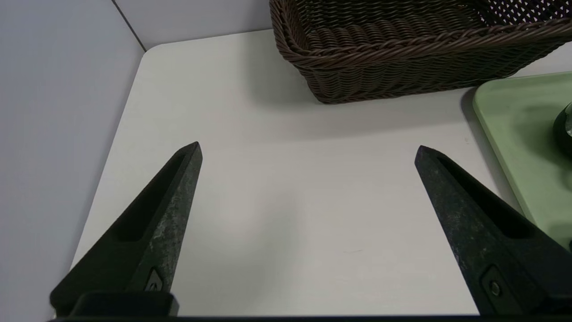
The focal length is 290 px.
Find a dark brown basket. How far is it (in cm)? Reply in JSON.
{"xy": [370, 48], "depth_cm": 24.4}
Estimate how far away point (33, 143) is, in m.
0.265
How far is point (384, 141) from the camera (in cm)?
31.0
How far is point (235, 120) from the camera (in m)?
0.353
